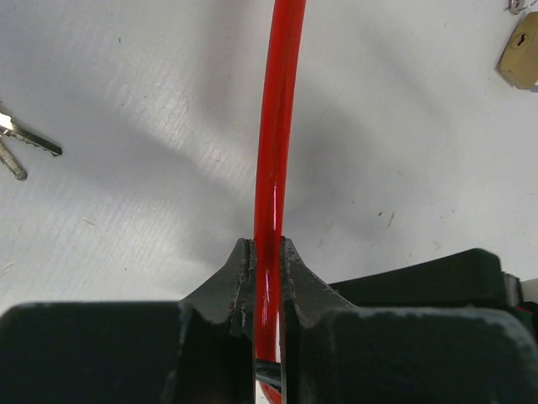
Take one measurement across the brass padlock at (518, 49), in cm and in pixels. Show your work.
Physical size ≈ 4.9 cm
Edges: (518, 25), (518, 87)
Apparent size = 87 - 25 = 62 px
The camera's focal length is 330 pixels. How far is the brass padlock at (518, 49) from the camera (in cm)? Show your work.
Depth = focal length · physical size / apparent size = 330 · 4.9 / 62 = 26.1 cm
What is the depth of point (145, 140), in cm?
16.9
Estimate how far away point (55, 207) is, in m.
0.161
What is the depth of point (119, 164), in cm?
16.8
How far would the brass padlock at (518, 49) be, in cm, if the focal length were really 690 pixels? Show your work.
Depth = focal length · physical size / apparent size = 690 · 4.9 / 62 = 54.5 cm
